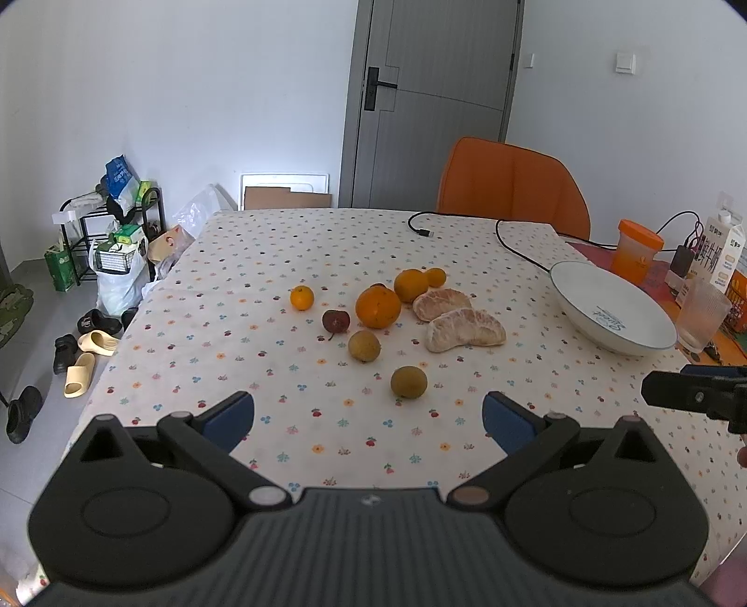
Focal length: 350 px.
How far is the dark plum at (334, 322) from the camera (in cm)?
31.4
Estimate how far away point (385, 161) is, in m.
1.70
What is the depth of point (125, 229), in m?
1.35
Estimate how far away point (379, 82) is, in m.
1.46
